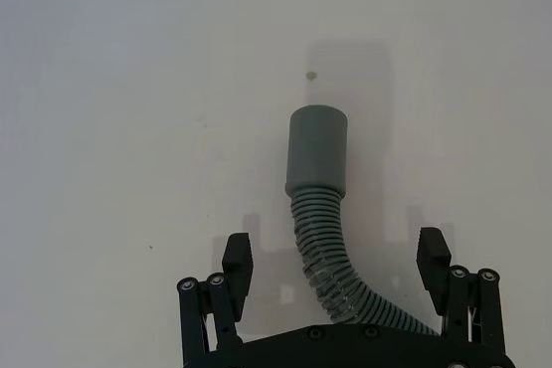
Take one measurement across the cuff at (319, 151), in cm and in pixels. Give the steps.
True size: about 2.7 cm
Edge pixels: (288, 150), (345, 152)
Size in pixels = sqrt((345 - 288)^2 + (152 - 150)^2) = 57 px
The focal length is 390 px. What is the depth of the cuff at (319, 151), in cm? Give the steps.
Distance = focal length * true size / size in pixels = 390 * 2.7 / 57 = 18.5 cm
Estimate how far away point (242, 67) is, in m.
0.220
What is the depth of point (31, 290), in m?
0.190
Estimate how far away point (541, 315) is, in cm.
18.7
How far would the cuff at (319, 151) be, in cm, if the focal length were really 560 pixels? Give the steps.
Distance = focal length * true size / size in pixels = 560 * 2.7 / 57 = 26.5 cm
